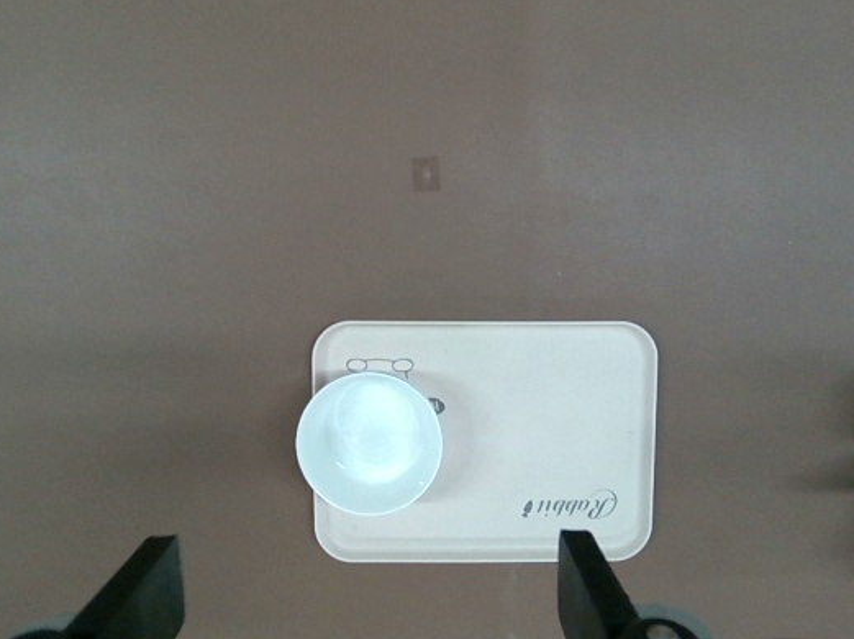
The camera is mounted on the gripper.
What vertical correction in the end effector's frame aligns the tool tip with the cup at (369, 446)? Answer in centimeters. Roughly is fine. down by 10 centimeters
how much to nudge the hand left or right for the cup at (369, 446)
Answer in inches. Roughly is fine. left by 1 inch
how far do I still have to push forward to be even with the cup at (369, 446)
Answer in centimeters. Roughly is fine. 39 centimeters
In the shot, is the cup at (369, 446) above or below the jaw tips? above
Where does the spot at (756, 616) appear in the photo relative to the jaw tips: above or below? below
